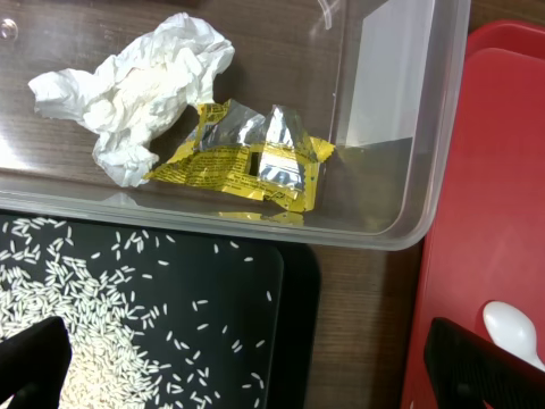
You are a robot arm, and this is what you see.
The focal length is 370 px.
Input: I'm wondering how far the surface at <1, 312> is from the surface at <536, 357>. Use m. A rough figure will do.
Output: It comes to 0.37 metres.
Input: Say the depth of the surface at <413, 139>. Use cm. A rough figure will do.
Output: It's roughly 17 centimetres from the lens.
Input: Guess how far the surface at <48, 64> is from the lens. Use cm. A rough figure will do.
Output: Somewhere near 21 centimetres.
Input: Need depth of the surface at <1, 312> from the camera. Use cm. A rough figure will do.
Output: Its depth is about 20 centimetres.
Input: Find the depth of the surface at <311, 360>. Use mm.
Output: Roughly 251 millimetres from the viewpoint.
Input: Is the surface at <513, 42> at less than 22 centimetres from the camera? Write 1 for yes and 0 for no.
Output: 0
